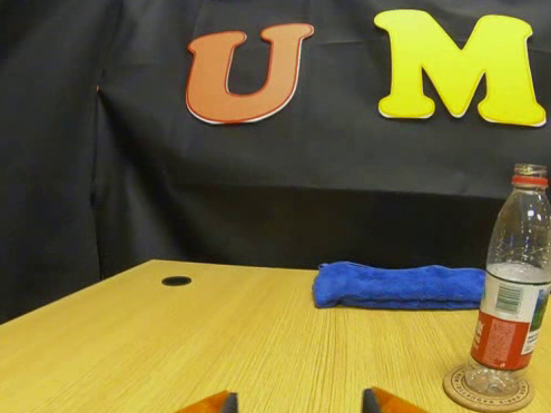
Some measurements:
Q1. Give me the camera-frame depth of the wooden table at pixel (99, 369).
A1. Approximately 27.0 centimetres.

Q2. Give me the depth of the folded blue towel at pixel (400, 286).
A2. Approximately 47.1 centimetres.

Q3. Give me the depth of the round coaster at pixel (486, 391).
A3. Approximately 21.5 centimetres.

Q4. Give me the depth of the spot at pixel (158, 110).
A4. Approximately 81.3 centimetres.

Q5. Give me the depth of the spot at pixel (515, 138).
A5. Approximately 54.6 centimetres.

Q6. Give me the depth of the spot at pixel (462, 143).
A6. Approximately 58.3 centimetres.

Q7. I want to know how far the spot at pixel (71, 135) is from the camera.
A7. Approximately 78.8 centimetres.

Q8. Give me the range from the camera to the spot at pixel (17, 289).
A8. Approximately 63.4 centimetres.

